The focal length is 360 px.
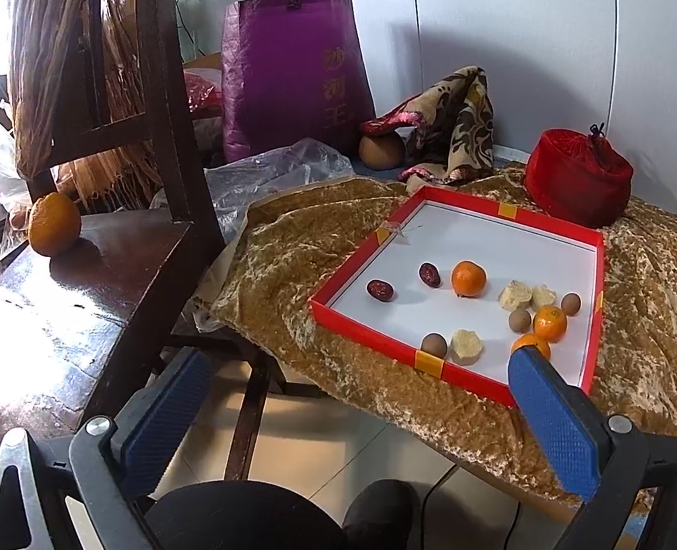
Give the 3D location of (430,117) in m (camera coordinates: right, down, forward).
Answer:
(0.131, -0.226, 0.466)

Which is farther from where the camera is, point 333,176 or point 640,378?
point 333,176

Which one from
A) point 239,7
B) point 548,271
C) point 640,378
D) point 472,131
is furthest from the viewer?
point 472,131

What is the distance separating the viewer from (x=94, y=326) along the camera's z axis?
27.8cm

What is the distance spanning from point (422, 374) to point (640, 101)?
53.3 centimetres

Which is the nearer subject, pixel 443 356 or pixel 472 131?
pixel 443 356

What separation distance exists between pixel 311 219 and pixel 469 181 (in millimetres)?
244

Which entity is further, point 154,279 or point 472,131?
point 472,131

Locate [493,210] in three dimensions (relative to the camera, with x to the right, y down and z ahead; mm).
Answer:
(207, -84, 437)

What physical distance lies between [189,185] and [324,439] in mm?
508

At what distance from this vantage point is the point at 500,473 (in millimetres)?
227

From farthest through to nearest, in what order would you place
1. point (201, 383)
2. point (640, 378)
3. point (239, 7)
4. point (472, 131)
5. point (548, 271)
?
point (472, 131), point (239, 7), point (548, 271), point (640, 378), point (201, 383)

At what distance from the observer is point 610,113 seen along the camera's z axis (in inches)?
16.05

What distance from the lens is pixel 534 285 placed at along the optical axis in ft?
1.14

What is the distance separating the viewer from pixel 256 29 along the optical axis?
412 millimetres

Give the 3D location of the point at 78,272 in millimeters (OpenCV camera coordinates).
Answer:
(-321, 5, 353)

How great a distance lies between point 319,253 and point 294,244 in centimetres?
3.7

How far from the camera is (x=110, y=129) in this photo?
0.35 m

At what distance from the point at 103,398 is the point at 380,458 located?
502 mm

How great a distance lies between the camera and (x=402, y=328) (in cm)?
33.0

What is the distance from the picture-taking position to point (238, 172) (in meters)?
0.52

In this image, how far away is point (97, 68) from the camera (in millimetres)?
321

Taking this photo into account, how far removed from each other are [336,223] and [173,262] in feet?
0.68
